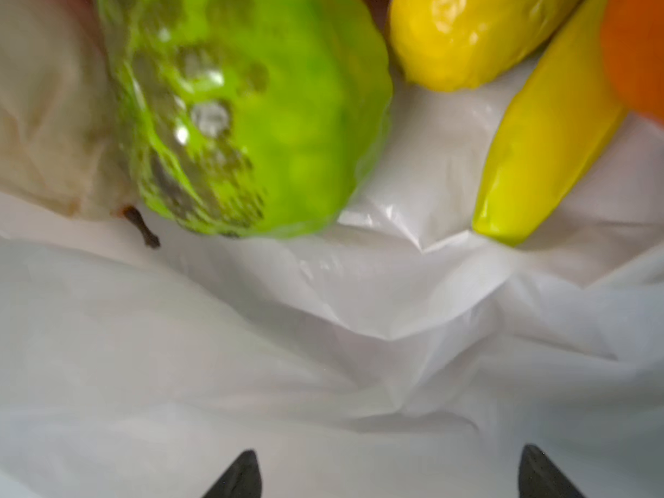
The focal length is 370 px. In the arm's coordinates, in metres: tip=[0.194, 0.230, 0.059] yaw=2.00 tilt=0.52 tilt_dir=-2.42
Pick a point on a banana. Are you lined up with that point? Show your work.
Banana: pixel (565, 114)
Going straight down, the gripper lands at: (399, 401)
Offset right in the picture ≈ 0.052 m
Offset up in the picture ≈ 0.089 m
Picture right, in the arm's axes = (cos(yaw), sin(yaw)) = (cos(2.00), sin(2.00)) = (-0.416, 0.909)
Picture up, in the arm's axes = (-sin(yaw), cos(yaw)) = (-0.909, -0.416)
Move = offset right × picture right + offset up × picture up = 0.052 × (-0.416, 0.909) + 0.089 × (-0.909, -0.416) = (-0.103, 0.010) m
Target = tip + move = (0.194, 0.230) + (-0.103, 0.010) = (0.091, 0.240) m
Length of the move = √((-0.103)² + 0.010²) = 0.103 m
Lined up (within 0.02 m)? 0.103 ≥ 0.02, so no
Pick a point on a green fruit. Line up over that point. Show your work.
Green fruit: pixel (250, 60)
Going straight down, the gripper lands at: (399, 401)
Offset right in the picture ≈ -0.023 m
Offset up in the picture ≈ 0.087 m
Picture right, in the arm's axes = (cos(yaw), sin(yaw)) = (cos(2.00), sin(2.00)) = (-0.416, 0.909)
Picture up, in the arm's axes = (-sin(yaw), cos(yaw)) = (-0.909, -0.416)
Move = offset right × picture right + offset up × picture up = -0.023 × (-0.416, 0.909) + 0.087 × (-0.909, -0.416) = (-0.070, -0.057) m
Target = tip + move = (0.194, 0.230) + (-0.070, -0.057) = (0.124, 0.173) m
Length of the move = √((-0.070)² + (-0.057)²) = 0.090 m
Lined up already (within 0.02 m)? 0.090 ≥ 0.02, so no
